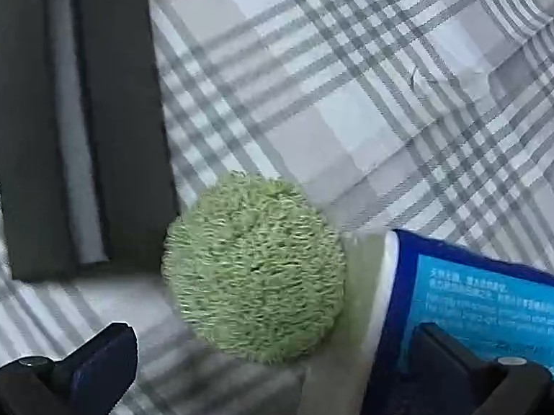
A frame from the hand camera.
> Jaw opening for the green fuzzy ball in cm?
5.6 cm
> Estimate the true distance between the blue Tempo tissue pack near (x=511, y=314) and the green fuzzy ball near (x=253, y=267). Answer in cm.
8.5 cm
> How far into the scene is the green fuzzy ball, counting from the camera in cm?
16.1 cm
